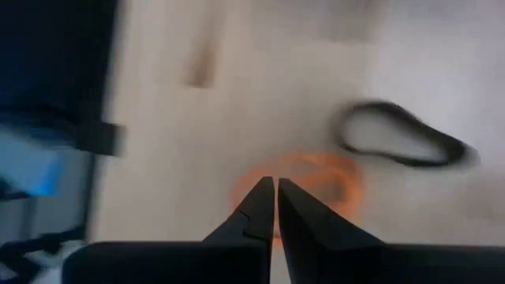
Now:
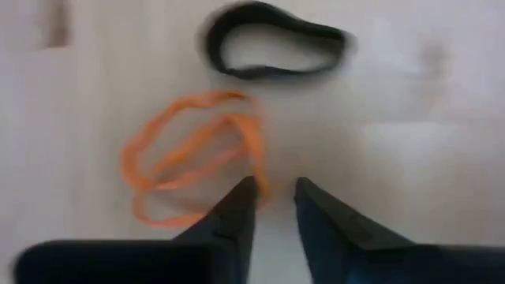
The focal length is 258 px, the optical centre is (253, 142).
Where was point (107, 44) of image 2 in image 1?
[239, 94]
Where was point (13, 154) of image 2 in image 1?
[137, 160]
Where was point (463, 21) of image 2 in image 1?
out of view
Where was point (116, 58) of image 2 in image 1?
[244, 107]
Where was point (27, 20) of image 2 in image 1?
[176, 61]
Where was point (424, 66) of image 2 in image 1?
out of view
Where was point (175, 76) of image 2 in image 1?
[294, 133]
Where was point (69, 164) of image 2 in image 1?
[182, 180]
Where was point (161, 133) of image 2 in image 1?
hidden
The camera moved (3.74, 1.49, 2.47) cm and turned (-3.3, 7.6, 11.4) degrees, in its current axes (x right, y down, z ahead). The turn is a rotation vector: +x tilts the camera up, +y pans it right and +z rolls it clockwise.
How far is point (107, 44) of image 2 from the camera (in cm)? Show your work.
Same point in image 1: (239, 94)
Lens distortion: small
Without the rotation = (239, 94) rotated by (3.3, -7.6, -11.4) degrees = (193, 85)
Disparity in x = 193 - 107 = 86 px
Pixels from centre = 193 - 253 = -60 px
Depth = (focal length * move right - pixels from centre * move ahead) / disparity = (258 * 3.74 - (-60) * 2.47) / 86 = (964.92 - (-148.2)) / 86 = 1113.12 / 86 = 12.9 cm
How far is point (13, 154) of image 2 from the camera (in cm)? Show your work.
Same point in image 1: (137, 160)
Lens distortion: small
Without the rotation = (137, 160) rotated by (3.3, -7.6, -11.4) degrees = (99, 174)
Disparity in x = 99 - 13 = 86 px
Pixels from centre = 99 - 253 = -154 px
Depth = (focal length * move right - pixels from centre * move ahead) / disparity = (258 * 3.74 - (-154) * 2.47) / 86 = (964.92 - (-380.38)) / 86 = 1345.3 / 86 = 15.6 cm
